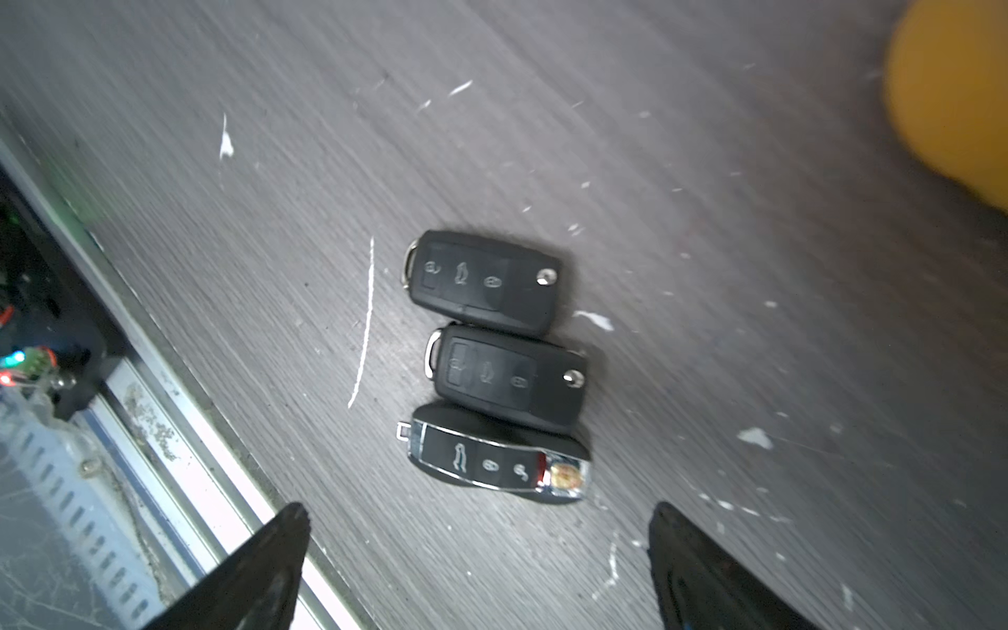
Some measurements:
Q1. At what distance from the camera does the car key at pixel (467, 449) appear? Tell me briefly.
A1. 14.0 cm from the camera.

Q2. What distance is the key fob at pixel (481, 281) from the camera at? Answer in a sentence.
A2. That's 14.1 cm.

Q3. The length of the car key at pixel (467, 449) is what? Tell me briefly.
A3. Best guess, 8.9 cm.

